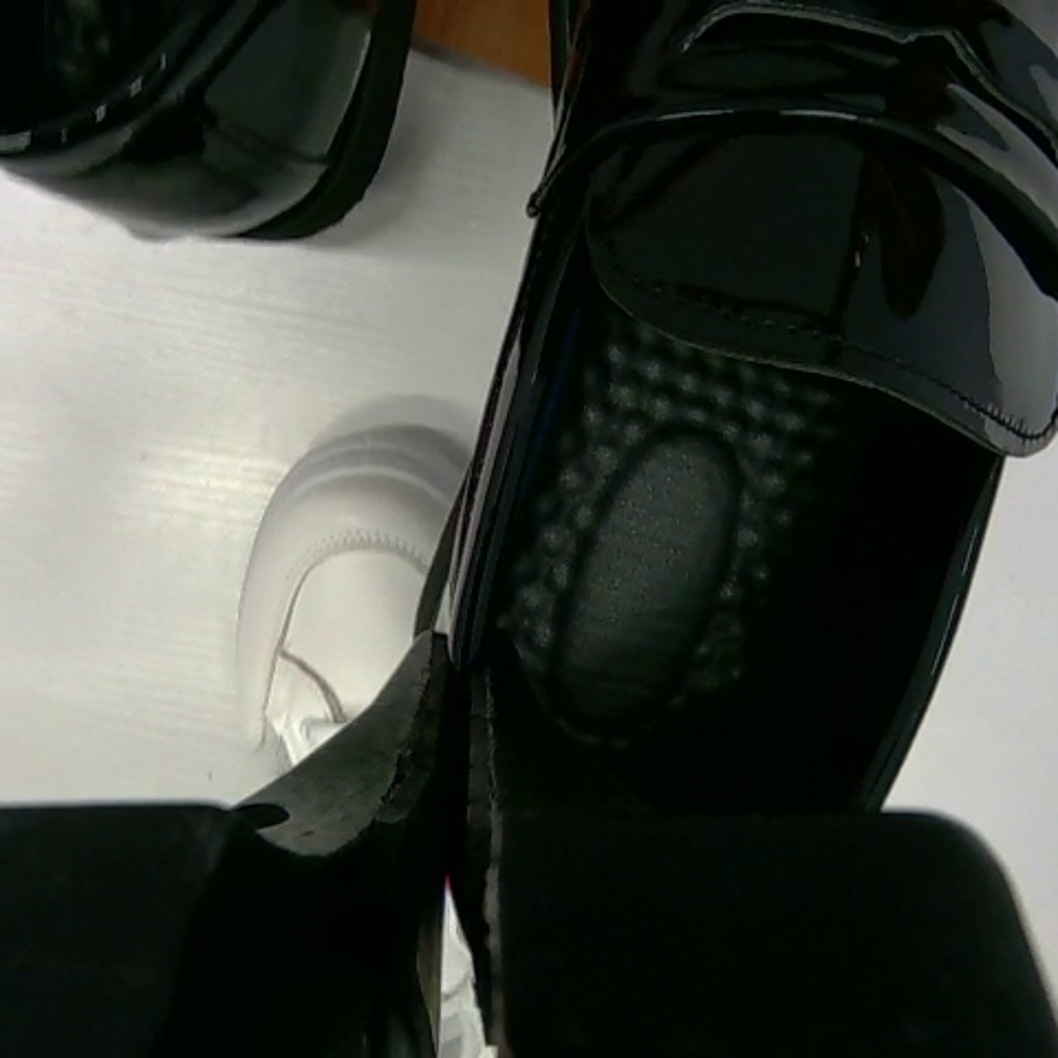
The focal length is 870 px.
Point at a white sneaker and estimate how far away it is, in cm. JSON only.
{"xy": [353, 519], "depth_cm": 24.3}
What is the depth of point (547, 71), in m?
0.220
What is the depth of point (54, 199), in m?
0.254
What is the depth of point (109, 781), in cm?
32.9
